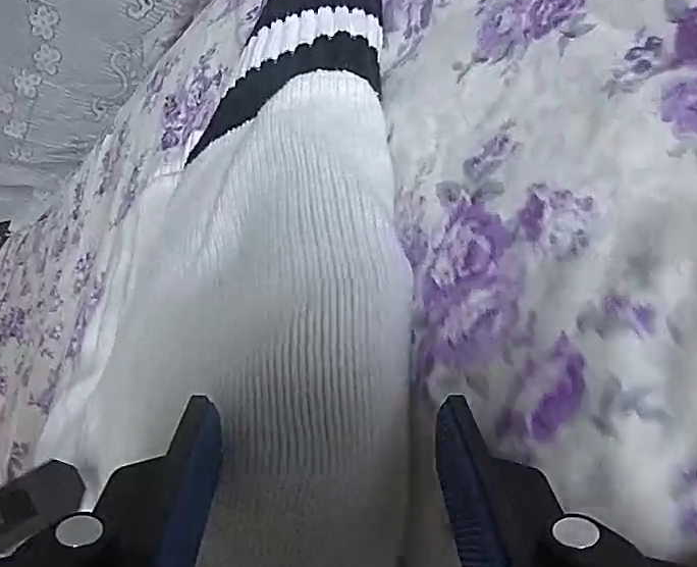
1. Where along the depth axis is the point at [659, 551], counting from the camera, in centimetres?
8.1
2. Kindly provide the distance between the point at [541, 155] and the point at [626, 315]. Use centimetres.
5.1
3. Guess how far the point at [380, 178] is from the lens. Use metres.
0.181
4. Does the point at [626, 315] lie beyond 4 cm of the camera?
yes
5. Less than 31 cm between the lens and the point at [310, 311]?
yes
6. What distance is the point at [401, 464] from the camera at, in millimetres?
130
